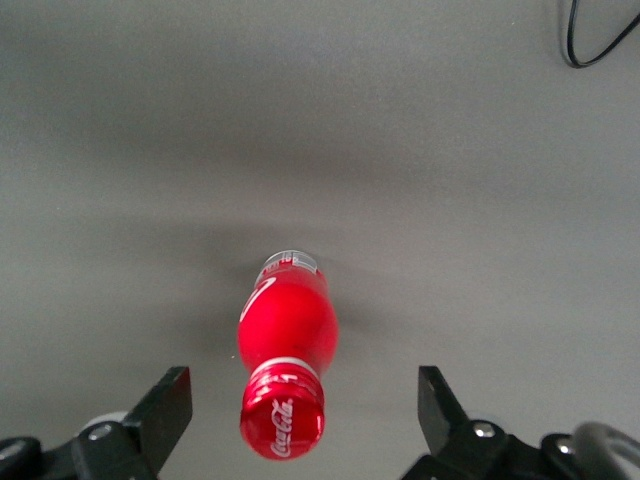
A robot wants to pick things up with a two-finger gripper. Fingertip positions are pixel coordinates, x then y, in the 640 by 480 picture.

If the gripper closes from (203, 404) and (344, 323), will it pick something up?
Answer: Yes

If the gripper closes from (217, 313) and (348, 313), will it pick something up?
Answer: No

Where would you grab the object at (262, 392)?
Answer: [[218, 363], [346, 361]]

